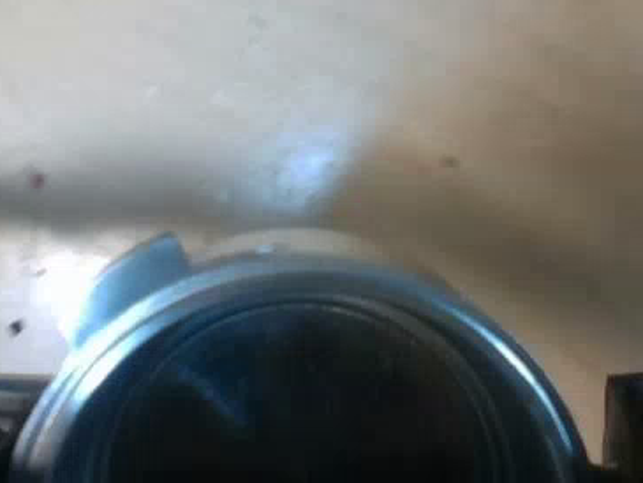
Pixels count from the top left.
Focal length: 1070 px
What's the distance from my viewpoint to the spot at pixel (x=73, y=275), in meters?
0.263
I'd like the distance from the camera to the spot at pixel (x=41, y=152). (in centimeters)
25.9
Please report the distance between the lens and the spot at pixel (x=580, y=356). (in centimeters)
25.2
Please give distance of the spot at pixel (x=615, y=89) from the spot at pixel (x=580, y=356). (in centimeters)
6.2
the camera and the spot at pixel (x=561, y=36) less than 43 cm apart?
yes
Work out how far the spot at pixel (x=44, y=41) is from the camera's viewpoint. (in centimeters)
25.5
